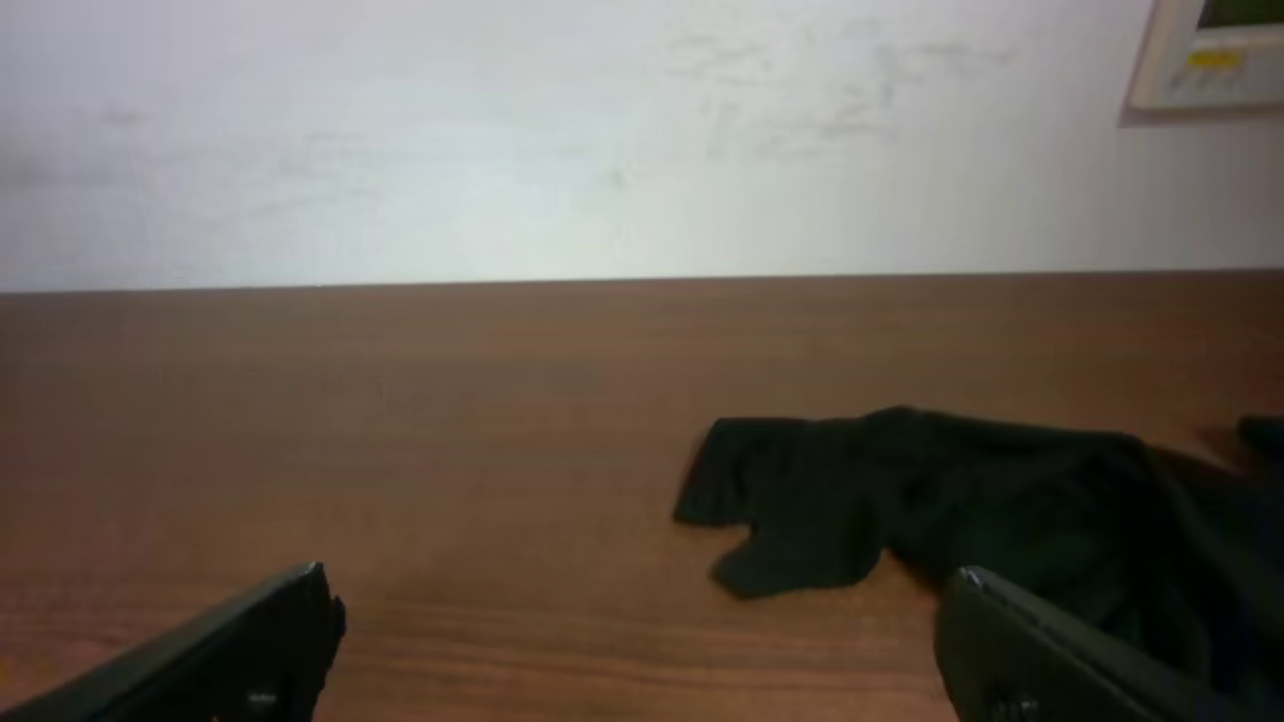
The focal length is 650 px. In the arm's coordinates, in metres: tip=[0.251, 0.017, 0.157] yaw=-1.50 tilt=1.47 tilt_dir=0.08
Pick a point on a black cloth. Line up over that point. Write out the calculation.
Black cloth: at (1116, 524)
Where the gripper would land: below the picture
Offset right in the picture: about 0.202 m
Offset up in the picture: about 0.146 m
Picture right, in the arm's axes = (cos(yaw), sin(yaw)) = (cos(-1.50), sin(-1.50)) = (0.071, -0.997)
Picture up, in the arm's axes = (-sin(yaw), cos(yaw)) = (0.997, 0.071)
Move = offset right * picture right + offset up * picture up = 0.202 * (0.071, -0.997) + 0.146 * (0.997, 0.071) = (0.160, -0.191) m
Target = tip + move = (0.251, 0.017) + (0.160, -0.191) = (0.411, -0.174) m
Length of the move = sqrt(0.160^2 + (-0.191)^2) = 0.249 m
Lined up before the move (within 0.02 m)? 0.249 >= 0.02, so no
